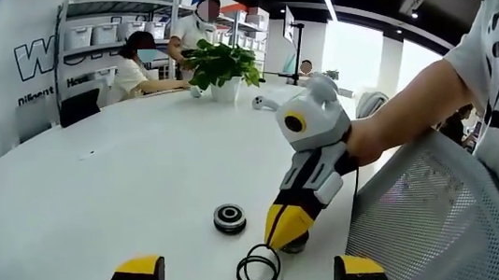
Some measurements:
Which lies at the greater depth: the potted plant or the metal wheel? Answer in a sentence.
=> The potted plant is the farther one.
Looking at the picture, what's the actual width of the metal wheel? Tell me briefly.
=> Best guess: 4.2 centimeters.
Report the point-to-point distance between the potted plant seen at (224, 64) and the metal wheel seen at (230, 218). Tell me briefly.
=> Around 72.2 centimeters, point to point.
